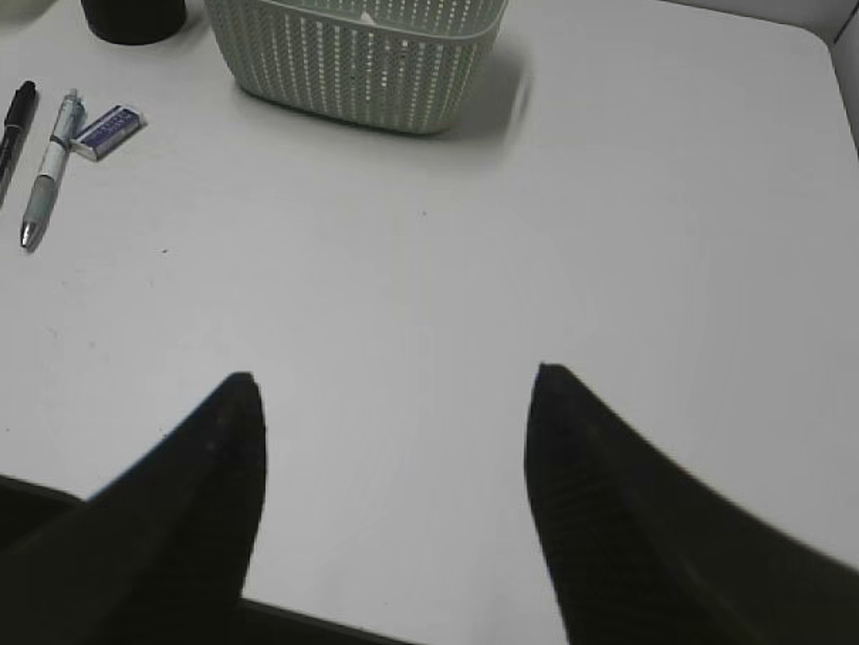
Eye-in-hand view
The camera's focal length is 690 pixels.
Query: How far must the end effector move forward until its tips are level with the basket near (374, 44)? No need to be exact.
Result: 36 cm.
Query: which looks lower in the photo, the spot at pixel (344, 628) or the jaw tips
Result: The spot at pixel (344, 628).
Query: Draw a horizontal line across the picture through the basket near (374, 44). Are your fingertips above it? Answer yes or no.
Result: No.
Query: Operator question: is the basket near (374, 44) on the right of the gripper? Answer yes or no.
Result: No.
